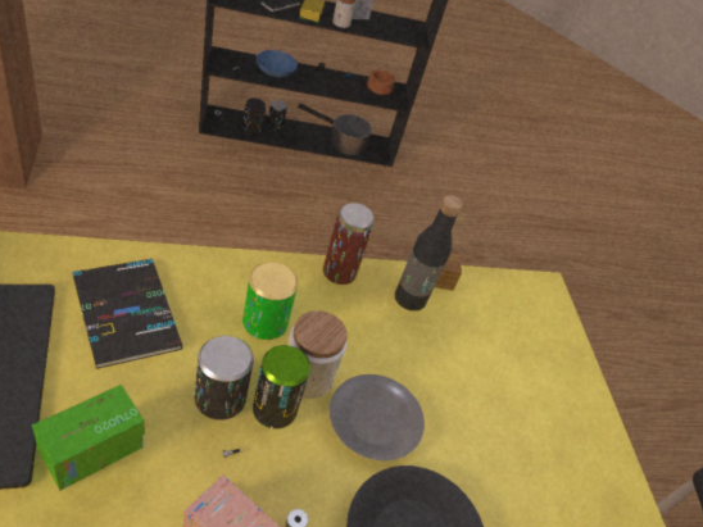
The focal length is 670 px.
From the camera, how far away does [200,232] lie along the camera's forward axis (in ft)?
7.951

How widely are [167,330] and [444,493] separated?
1.555ft

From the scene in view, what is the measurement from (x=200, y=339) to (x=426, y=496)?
411 mm

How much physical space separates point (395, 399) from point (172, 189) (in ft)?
5.805

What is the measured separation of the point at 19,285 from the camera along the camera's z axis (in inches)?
39.73

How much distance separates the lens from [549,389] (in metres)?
1.113

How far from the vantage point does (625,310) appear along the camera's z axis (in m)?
2.637

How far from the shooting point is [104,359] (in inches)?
37.61

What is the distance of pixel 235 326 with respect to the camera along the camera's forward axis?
106.0 cm

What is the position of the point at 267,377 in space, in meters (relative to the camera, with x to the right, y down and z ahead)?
(-0.110, 0.150, 0.870)

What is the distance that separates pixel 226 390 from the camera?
0.882m

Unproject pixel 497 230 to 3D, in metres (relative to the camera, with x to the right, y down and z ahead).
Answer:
(0.609, -0.139, 2.804)

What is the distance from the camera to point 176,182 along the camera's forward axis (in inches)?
101.36

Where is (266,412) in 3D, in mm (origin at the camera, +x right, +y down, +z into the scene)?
(-119, 207, 921)

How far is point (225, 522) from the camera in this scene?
2.532 feet
